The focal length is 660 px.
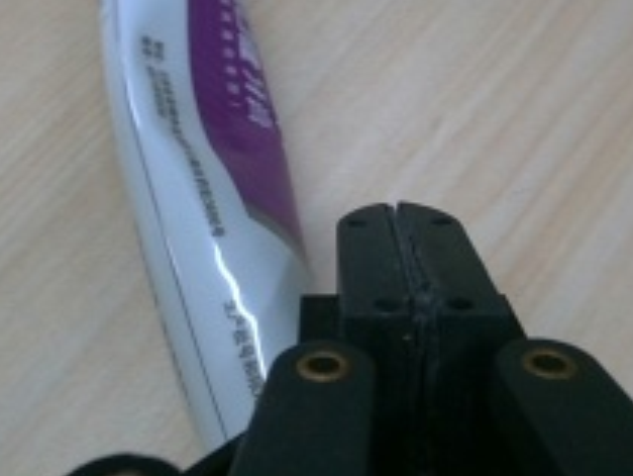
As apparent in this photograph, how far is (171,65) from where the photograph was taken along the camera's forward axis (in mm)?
120

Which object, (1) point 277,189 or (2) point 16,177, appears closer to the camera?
(1) point 277,189

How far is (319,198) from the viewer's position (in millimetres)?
140

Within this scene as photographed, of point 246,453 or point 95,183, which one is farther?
point 95,183

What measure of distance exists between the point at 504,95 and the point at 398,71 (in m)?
0.03

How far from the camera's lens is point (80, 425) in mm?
123

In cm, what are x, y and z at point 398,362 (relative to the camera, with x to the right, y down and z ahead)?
(1.0, 1.4, 7.7)

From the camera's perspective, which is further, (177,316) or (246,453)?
(177,316)

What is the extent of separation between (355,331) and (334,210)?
2.50 inches

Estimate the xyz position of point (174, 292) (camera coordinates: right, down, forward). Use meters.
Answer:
(-0.023, 0.009, 0.109)

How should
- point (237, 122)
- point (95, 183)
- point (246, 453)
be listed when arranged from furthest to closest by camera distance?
point (95, 183)
point (237, 122)
point (246, 453)

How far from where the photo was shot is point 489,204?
137mm

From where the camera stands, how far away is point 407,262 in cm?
8.8

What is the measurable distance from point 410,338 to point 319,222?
63mm

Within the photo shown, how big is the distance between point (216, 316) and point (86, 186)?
0.229ft

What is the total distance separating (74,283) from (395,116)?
0.08 metres

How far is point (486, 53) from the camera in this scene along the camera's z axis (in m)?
0.15

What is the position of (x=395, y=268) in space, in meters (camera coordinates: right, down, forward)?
(0.010, 0.004, 0.086)

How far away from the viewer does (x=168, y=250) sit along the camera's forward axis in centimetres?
10.9

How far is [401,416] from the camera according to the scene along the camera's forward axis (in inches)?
3.08

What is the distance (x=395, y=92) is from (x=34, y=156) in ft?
0.27

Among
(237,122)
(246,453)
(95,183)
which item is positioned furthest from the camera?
(95,183)

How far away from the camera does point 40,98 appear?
0.503ft
